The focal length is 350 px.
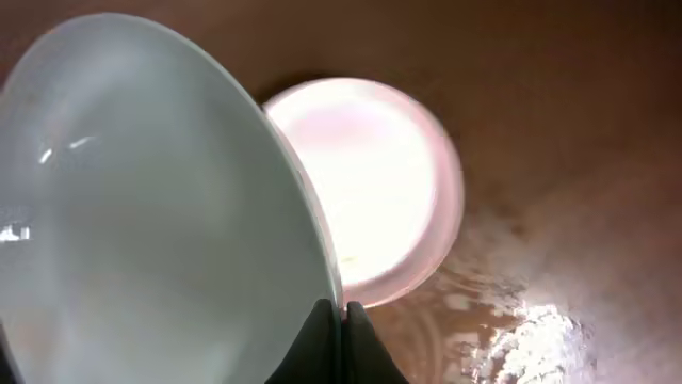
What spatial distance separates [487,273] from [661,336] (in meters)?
0.172

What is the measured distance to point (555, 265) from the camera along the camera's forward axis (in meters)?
0.313

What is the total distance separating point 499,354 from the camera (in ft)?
1.003

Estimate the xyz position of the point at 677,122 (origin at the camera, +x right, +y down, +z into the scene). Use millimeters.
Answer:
(324, -66, 327)

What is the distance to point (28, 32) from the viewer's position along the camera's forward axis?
0.302 m

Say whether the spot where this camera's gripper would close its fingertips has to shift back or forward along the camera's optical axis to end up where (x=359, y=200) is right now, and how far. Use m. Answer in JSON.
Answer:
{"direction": "forward", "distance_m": 0.208}

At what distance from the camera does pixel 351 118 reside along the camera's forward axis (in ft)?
0.989

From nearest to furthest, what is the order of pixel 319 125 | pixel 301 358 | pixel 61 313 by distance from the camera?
pixel 301 358
pixel 61 313
pixel 319 125

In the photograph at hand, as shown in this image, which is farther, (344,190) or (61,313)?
(344,190)

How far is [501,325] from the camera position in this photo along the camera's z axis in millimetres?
307

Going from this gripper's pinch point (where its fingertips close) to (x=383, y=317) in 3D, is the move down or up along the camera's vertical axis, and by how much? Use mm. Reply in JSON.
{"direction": "down", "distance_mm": 76}

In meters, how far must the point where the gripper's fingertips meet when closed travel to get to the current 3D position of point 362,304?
0.202

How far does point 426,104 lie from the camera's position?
12.43 inches

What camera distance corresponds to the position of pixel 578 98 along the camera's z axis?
324 mm

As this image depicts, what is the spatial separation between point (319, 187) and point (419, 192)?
0.088m

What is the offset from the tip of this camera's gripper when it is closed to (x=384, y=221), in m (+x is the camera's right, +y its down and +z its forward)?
(0.041, -0.008, 0.208)

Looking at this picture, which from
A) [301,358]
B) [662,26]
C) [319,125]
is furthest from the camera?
[662,26]

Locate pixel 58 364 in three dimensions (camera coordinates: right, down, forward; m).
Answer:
(-0.104, 0.064, 0.127)

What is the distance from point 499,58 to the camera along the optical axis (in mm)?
322

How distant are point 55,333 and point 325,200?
0.668 feet

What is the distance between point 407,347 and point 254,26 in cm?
31.8

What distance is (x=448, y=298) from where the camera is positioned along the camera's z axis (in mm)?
306

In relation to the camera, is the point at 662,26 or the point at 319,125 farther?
the point at 662,26

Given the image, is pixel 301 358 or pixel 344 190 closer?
pixel 301 358

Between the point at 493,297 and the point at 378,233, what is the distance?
4.71 inches

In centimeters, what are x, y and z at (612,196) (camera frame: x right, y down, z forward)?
(25.7, 0.6, 32.0)
